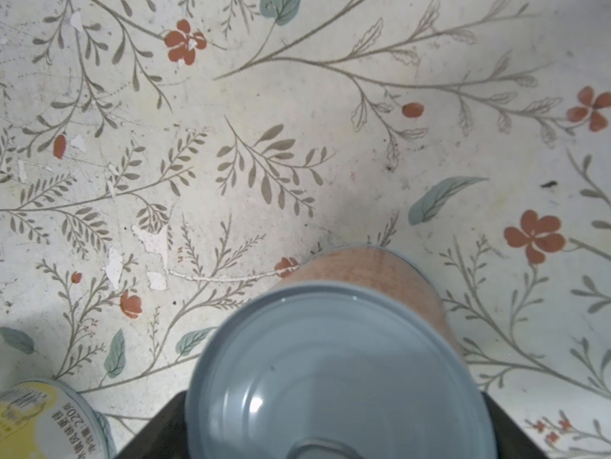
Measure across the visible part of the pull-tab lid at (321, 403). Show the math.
Physical size ≈ 7.1 cm
Edges: (186, 403), (483, 403)
Size in pixels = 483 − 186 = 297 px
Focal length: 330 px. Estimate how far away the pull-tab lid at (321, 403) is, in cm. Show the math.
Distance = focal length × physical size ÷ size in pixels = 330 × 7.1 ÷ 297 = 7.9 cm
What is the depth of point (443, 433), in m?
0.07
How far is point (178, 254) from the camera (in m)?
0.15
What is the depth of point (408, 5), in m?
0.13
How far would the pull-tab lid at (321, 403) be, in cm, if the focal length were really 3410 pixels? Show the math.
Distance = focal length × physical size ÷ size in pixels = 3410 × 7.1 ÷ 297 = 81.5 cm
